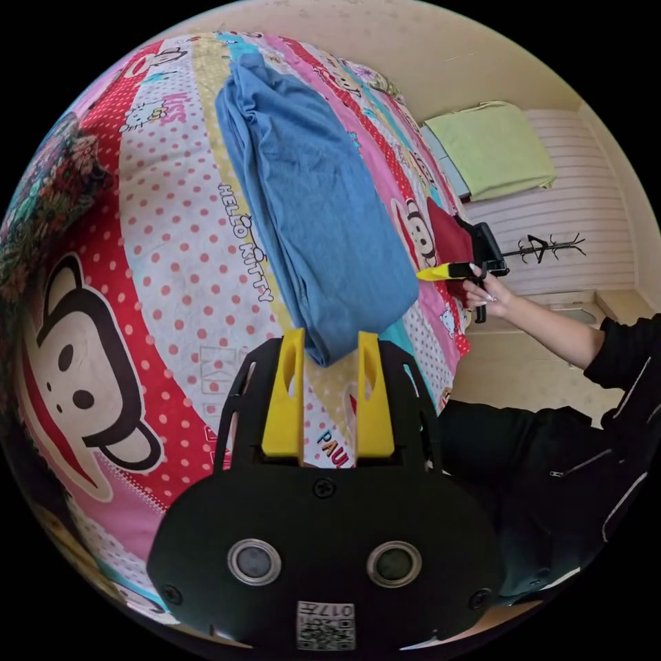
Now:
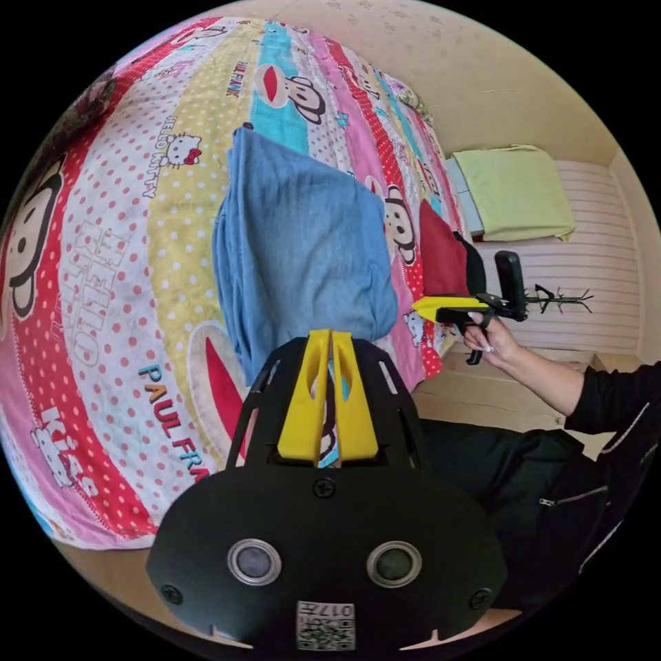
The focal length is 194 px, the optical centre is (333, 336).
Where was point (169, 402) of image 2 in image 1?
[339, 447]
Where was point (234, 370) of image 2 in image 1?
hidden
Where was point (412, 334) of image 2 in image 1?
[447, 329]
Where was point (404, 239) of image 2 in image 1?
[427, 249]
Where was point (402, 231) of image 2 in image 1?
[424, 242]
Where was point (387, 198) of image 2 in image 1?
[408, 215]
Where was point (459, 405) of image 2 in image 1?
[479, 363]
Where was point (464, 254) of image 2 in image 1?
[468, 238]
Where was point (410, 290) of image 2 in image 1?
[440, 293]
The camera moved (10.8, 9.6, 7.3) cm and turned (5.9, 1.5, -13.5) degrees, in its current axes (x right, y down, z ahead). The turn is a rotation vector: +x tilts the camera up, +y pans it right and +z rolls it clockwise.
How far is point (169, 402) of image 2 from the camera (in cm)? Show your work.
In image 1: (339, 447)
Lens distortion: too large to triangulate
Depth by eye ≈ 12.4 cm
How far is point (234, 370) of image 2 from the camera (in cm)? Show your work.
In image 1: hidden, so can't triangulate
Depth by eye ≈ 16.6 cm
